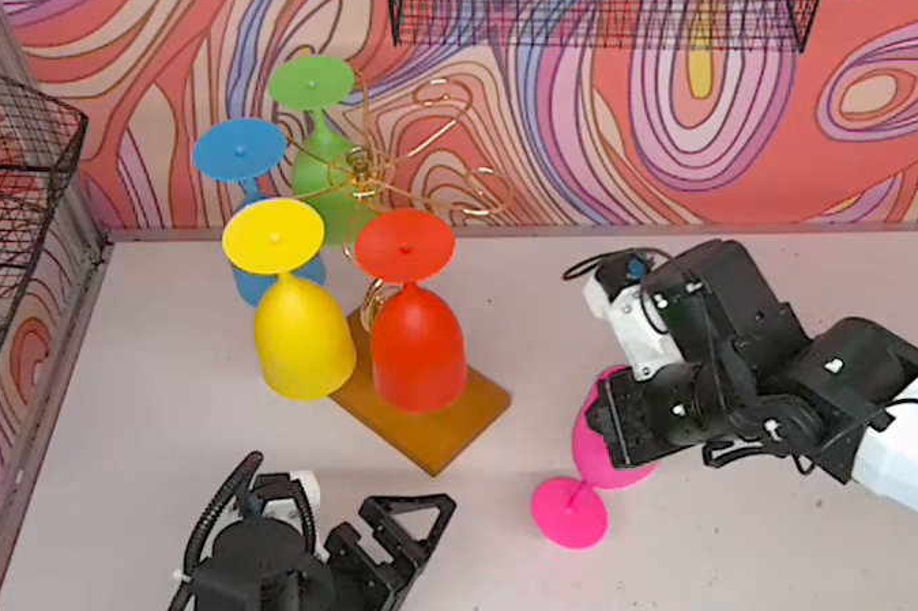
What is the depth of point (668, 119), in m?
1.170
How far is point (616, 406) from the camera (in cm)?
68.2
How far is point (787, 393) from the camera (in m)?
0.555
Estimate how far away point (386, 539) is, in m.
0.718
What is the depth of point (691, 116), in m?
1.167
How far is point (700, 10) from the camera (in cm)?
106.3
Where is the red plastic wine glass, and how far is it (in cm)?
(421, 358), 84.0 cm
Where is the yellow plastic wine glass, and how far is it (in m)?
(307, 350), 0.840 m
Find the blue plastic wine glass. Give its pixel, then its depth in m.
(245, 151), 0.824 m
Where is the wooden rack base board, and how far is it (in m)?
(436, 440), 1.026 m
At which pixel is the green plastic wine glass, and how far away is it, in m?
(324, 170), 0.841 m
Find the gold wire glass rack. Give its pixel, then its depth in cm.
(388, 140), 118.3 cm
